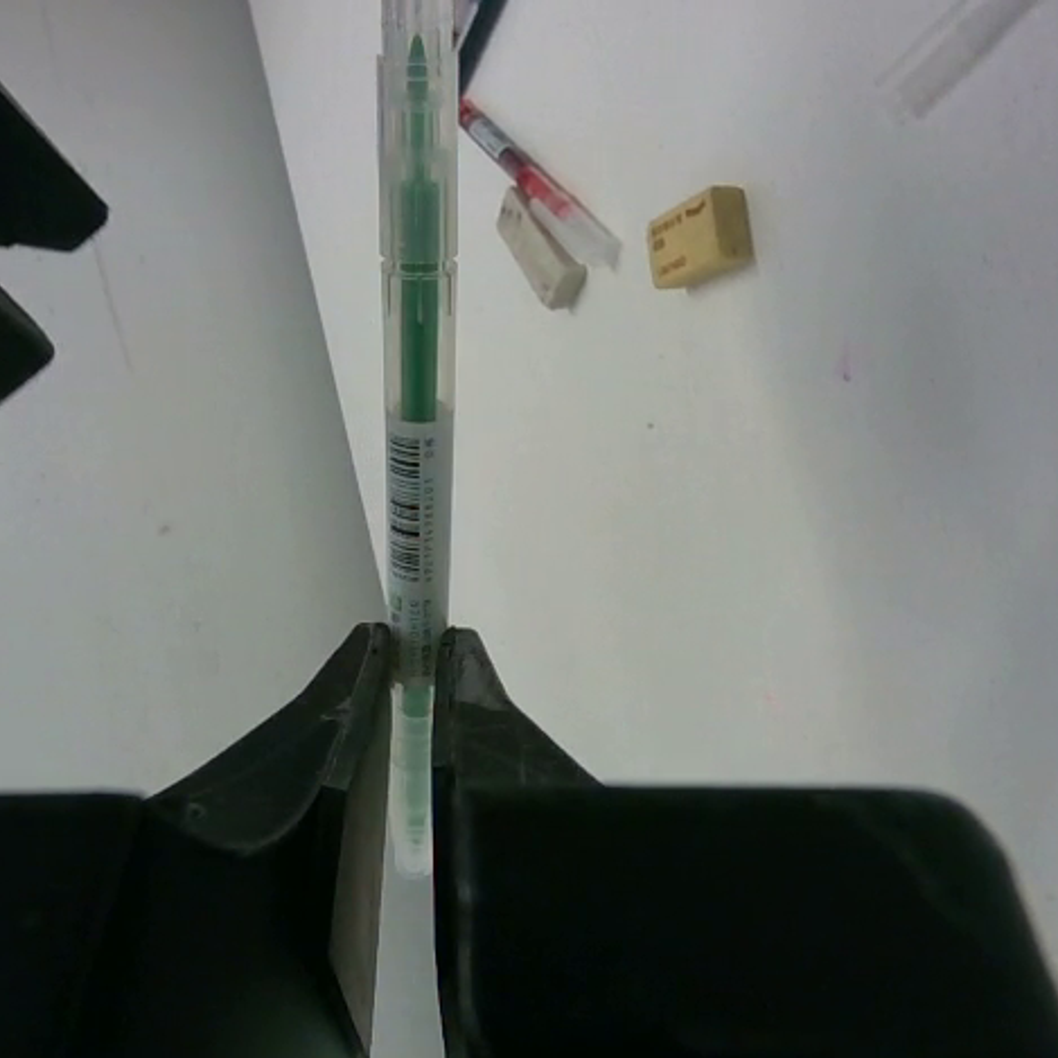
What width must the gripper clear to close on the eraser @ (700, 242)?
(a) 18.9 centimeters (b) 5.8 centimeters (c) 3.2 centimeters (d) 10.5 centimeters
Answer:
c
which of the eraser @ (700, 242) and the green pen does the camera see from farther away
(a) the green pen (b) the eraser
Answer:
b
